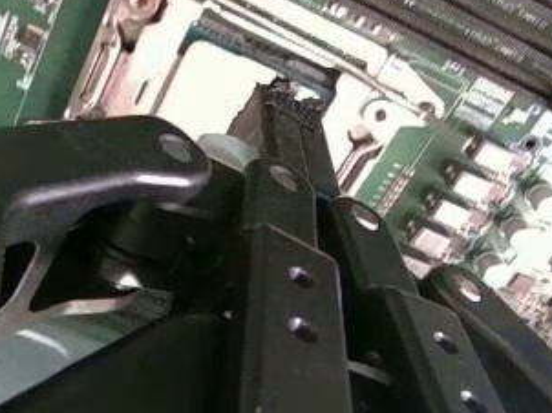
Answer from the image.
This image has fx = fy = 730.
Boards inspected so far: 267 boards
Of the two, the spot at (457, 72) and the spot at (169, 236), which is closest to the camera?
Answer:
The spot at (169, 236).
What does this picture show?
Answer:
It shows the black jointed fingers of a robotic hand reaching over a green circuit board with a metal socket frame.
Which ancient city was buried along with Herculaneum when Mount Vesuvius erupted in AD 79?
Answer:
Pompeii
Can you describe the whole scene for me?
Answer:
A black mechanical hand with several jointed fingers fills the lower part of the view. Its fingers point toward a bright metal frame mounted on a green circuit board. Rows of small electronic components sit on the right, and long dark slots run across the upper right corner.
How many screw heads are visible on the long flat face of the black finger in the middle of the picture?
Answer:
There are two screw heads on it.
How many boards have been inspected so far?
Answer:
267 boards have been inspected so far.
